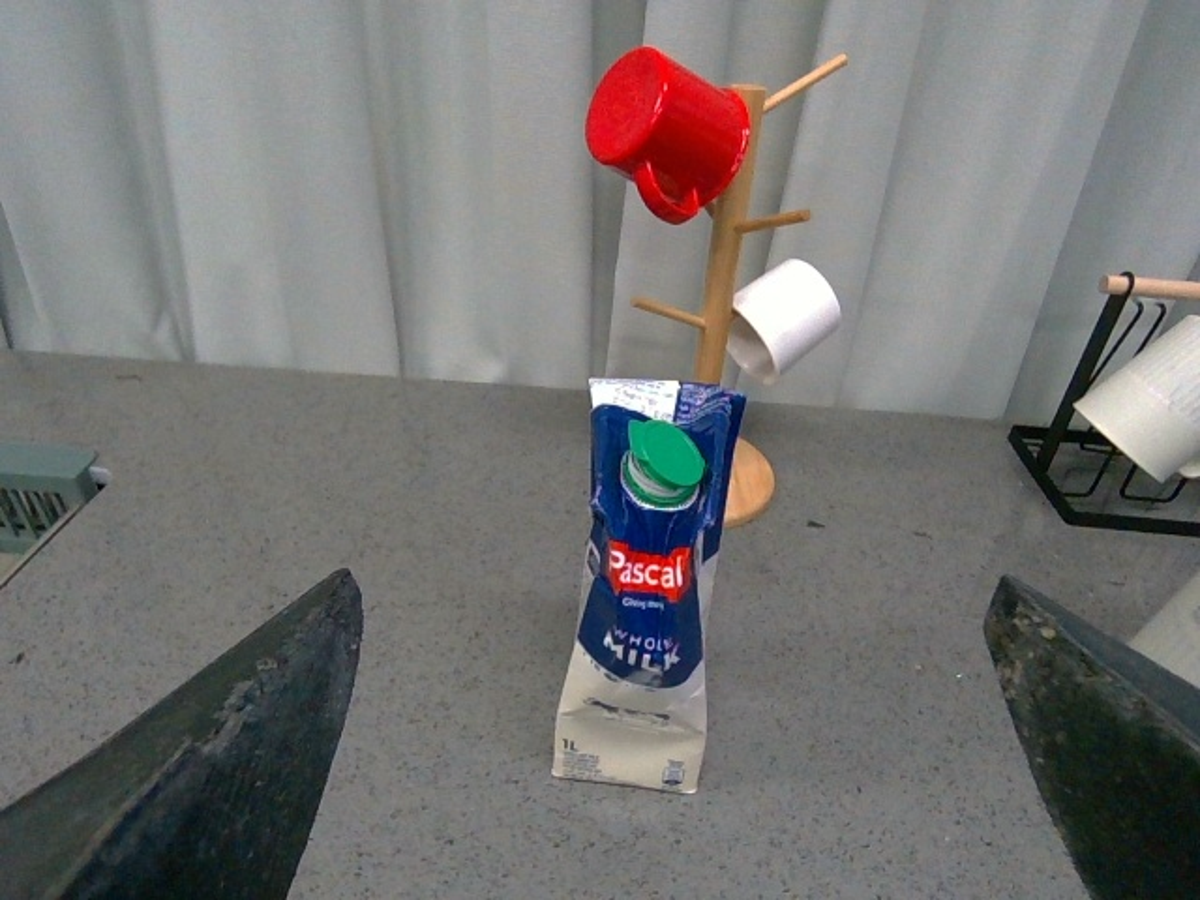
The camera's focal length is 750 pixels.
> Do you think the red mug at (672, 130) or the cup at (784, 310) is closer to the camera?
The red mug is the nearer one.
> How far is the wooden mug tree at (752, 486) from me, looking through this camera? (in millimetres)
That's 581 millimetres.
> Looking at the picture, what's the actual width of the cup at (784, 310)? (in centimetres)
6.2 centimetres wide.
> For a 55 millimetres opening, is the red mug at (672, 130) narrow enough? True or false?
False.
